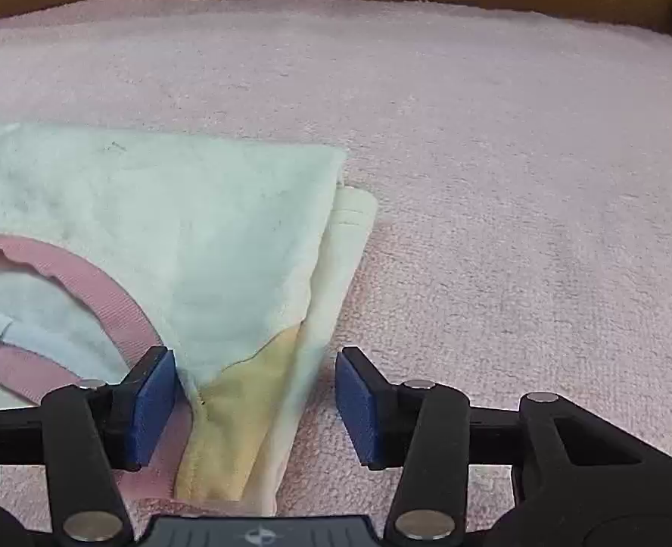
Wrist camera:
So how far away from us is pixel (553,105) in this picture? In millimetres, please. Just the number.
272

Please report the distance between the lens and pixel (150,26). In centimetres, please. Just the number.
35.0

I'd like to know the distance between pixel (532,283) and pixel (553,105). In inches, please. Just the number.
4.8

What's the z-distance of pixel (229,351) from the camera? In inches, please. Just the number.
6.0

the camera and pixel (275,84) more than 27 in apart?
Nope.

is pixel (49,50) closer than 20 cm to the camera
Nope.

